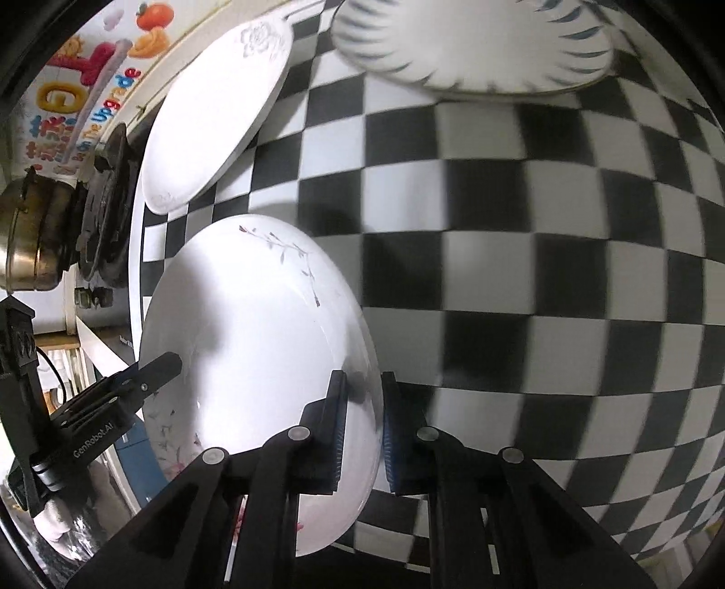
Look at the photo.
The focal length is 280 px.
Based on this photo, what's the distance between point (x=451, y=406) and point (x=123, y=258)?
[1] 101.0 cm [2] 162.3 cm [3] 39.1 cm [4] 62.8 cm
[3] 39.1 cm

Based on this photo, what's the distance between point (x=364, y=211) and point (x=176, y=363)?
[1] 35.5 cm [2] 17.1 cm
[2] 17.1 cm

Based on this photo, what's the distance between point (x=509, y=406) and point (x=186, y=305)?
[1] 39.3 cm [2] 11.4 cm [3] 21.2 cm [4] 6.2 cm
[3] 21.2 cm

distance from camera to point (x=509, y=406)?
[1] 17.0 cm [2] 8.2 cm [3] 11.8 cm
[3] 11.8 cm

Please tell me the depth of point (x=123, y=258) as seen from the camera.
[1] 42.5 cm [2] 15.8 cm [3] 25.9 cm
[3] 25.9 cm

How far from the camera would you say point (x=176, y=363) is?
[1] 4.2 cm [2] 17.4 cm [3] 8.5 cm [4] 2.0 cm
[2] 17.4 cm

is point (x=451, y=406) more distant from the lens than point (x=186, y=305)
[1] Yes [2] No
[2] No

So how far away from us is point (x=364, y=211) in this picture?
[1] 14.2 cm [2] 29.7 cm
[1] 14.2 cm

